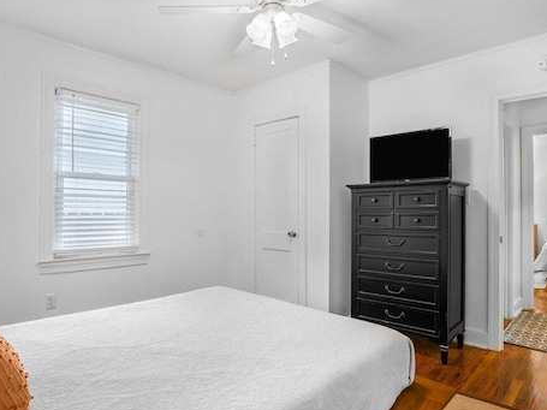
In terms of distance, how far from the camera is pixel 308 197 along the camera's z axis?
3731mm

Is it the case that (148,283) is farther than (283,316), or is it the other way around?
(148,283)

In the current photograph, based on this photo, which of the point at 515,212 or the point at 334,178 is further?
the point at 515,212

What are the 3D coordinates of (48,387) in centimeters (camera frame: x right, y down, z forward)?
(-73, 59, 121)

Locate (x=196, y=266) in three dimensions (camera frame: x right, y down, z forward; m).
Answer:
(-0.84, 0.67, 4.08)

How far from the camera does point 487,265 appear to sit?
3.22 meters

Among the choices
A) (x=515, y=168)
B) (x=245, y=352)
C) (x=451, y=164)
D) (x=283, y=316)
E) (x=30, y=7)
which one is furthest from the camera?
(x=515, y=168)

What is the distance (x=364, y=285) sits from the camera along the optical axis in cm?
330

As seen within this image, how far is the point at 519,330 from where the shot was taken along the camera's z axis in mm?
3688

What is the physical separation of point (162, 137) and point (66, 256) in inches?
56.7

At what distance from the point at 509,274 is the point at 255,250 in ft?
9.33

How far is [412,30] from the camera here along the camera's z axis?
292 centimetres

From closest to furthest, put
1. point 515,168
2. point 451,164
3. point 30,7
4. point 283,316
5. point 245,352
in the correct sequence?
1. point 245,352
2. point 283,316
3. point 30,7
4. point 451,164
5. point 515,168

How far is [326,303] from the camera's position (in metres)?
3.54

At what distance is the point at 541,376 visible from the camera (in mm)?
2660

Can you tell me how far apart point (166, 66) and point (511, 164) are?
387 cm

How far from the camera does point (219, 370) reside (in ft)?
4.40

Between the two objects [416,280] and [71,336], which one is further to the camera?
[416,280]

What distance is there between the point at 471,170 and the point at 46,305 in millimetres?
3778

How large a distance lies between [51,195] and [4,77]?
3.06 feet

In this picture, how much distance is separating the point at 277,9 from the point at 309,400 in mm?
2098

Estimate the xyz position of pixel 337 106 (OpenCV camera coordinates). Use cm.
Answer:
(61, -94, 363)

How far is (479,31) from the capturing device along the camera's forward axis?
9.62 ft
